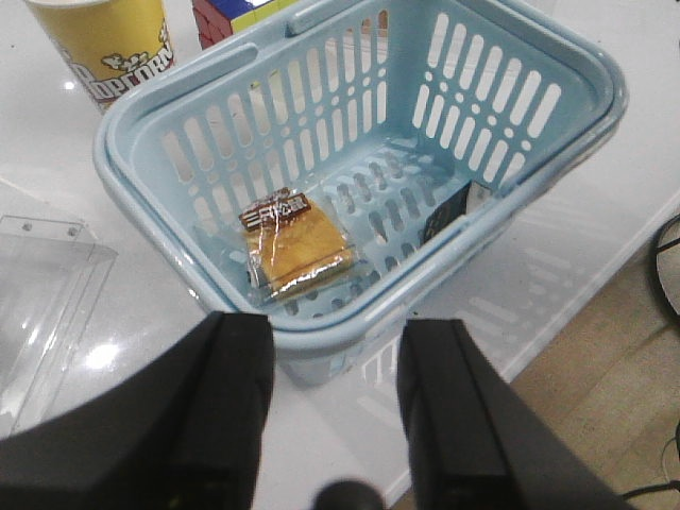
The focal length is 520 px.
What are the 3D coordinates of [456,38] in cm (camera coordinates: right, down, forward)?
(9.7, -16.3, 44.2)

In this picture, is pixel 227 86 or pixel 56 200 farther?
pixel 56 200

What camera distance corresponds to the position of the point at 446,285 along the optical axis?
476mm

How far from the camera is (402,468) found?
398mm

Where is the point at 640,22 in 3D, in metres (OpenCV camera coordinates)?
(0.379, -0.264, 0.665)

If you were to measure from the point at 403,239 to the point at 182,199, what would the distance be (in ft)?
0.671

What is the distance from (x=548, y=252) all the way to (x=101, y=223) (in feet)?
1.419

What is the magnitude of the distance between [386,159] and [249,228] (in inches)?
7.40

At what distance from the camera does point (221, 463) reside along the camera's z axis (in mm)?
71

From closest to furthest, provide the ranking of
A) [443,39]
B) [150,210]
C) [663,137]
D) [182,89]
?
1. [150,210]
2. [182,89]
3. [443,39]
4. [663,137]

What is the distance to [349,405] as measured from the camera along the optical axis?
42.1 cm

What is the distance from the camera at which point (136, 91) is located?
0.345 meters

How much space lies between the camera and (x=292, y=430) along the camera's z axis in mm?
411

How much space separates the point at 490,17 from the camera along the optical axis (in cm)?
40.3

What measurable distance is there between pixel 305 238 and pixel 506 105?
20.2 centimetres

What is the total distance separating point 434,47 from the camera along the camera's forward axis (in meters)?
0.465

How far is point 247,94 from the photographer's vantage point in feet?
1.304

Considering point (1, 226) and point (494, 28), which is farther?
point (1, 226)

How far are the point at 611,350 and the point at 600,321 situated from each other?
7.3cm

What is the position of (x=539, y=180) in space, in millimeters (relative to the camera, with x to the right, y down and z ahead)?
(115, -30, 304)

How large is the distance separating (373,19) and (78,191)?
13.39 inches

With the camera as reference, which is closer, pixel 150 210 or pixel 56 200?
pixel 150 210

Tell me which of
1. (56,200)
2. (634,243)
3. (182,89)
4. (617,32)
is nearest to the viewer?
(182,89)
